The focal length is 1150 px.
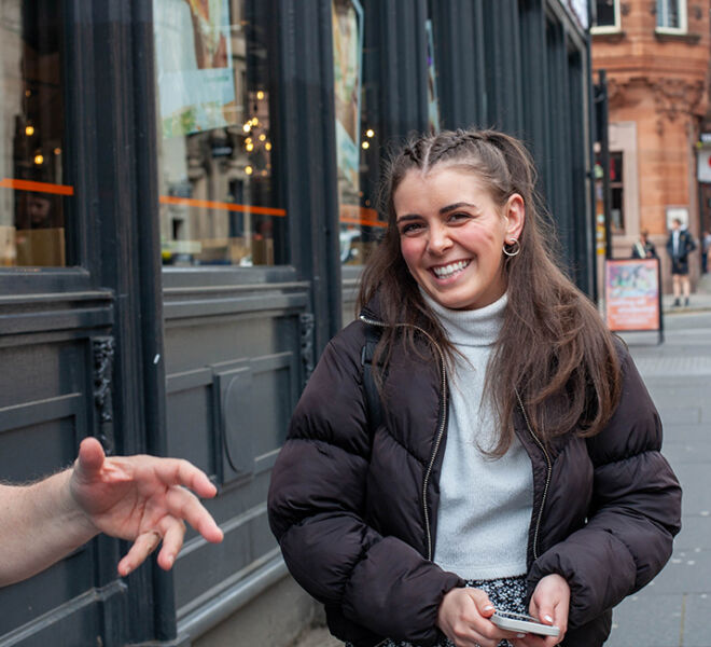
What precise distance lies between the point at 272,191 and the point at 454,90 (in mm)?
3265

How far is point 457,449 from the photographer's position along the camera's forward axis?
2.34 m

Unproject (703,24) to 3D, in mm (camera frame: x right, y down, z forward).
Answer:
(9917, -8506, 32688)

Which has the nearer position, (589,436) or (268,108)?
(589,436)

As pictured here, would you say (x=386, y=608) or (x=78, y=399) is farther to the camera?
(x=78, y=399)

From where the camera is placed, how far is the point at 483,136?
8.39ft

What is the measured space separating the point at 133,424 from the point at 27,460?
0.50 meters

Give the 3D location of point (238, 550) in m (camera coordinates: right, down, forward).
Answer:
(-0.47, 0.92, 4.67)

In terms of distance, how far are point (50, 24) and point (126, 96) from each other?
33 centimetres

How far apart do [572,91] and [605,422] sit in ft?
41.7

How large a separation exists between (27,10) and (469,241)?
2063mm

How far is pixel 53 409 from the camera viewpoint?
3.44 meters

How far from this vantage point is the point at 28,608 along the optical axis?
3330 millimetres

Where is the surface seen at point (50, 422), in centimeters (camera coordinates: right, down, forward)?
(-92, 30, 345)

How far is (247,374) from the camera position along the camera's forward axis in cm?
471

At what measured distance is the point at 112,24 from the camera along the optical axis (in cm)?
378

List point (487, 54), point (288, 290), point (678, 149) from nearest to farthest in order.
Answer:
1. point (288, 290)
2. point (487, 54)
3. point (678, 149)

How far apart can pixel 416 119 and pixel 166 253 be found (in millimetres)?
3047

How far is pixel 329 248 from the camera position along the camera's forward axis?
562 cm

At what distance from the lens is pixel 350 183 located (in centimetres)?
646

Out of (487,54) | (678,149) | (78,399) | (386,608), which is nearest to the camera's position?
(386,608)

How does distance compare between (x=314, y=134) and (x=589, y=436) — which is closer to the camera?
(x=589, y=436)

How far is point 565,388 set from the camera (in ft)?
7.82
